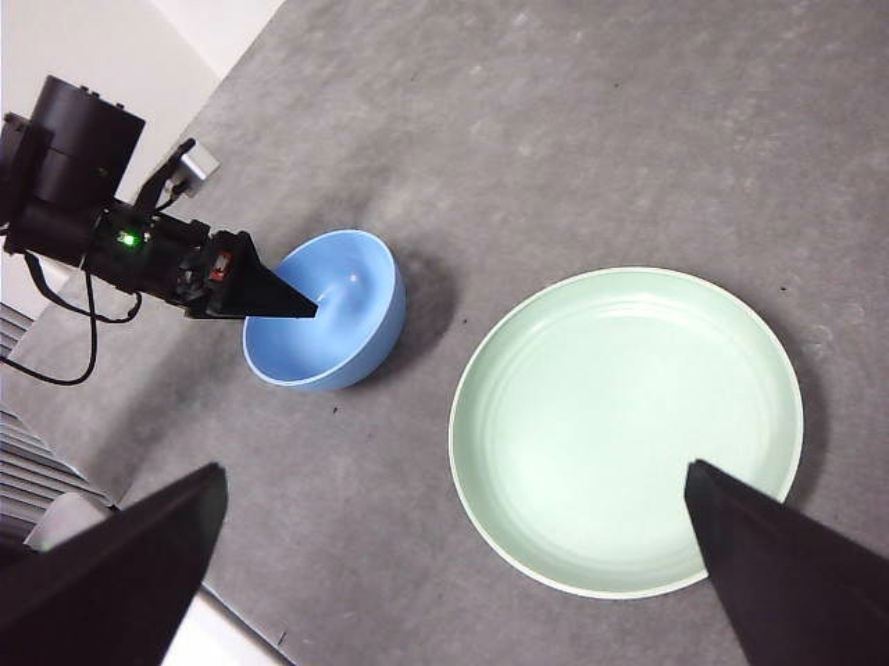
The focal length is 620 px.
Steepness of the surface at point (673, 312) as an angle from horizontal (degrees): 35
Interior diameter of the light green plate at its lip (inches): 7
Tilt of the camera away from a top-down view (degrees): 40
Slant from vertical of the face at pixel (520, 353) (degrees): 75
